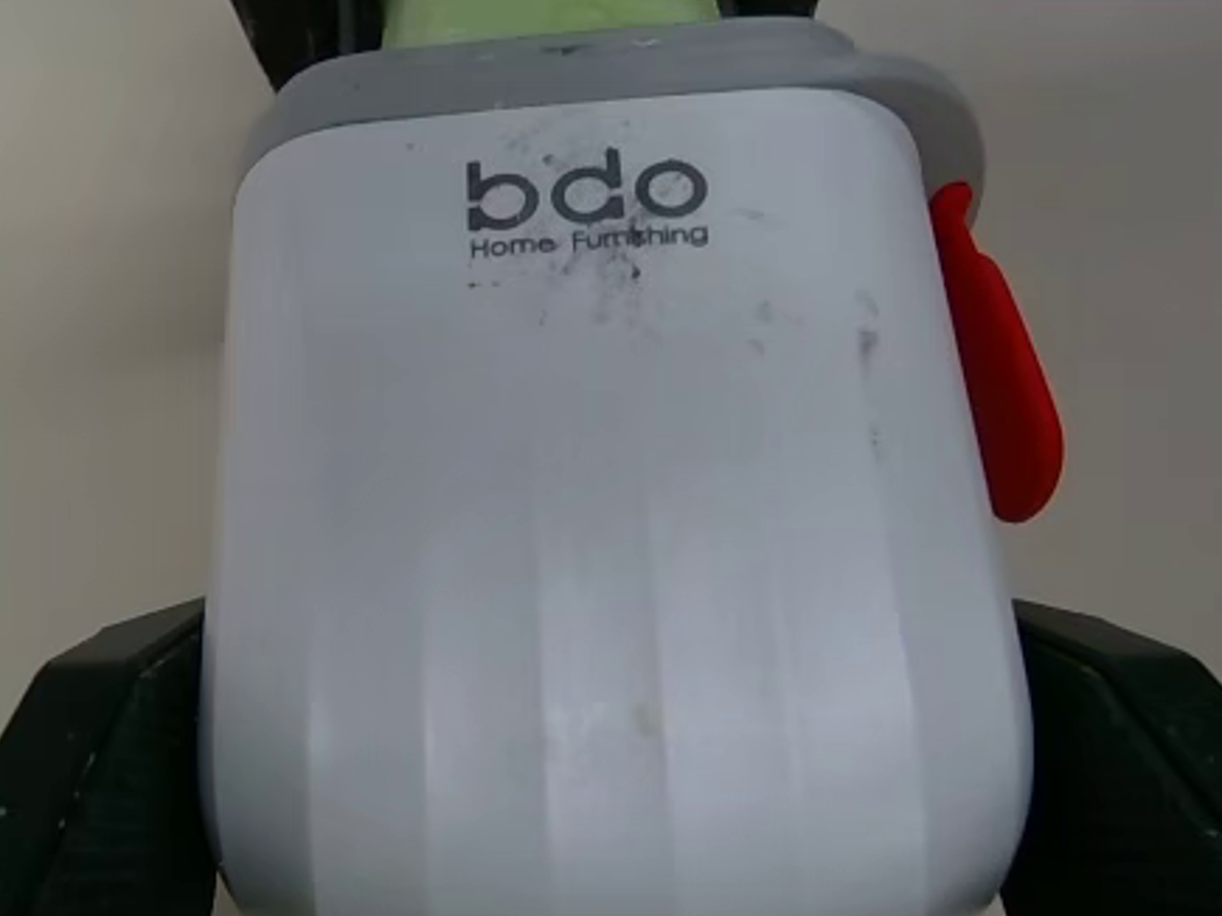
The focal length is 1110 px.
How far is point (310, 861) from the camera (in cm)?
7.1
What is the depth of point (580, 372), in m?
0.08
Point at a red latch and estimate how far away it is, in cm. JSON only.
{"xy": [1009, 391], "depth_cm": 9.7}
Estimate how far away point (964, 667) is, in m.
0.07
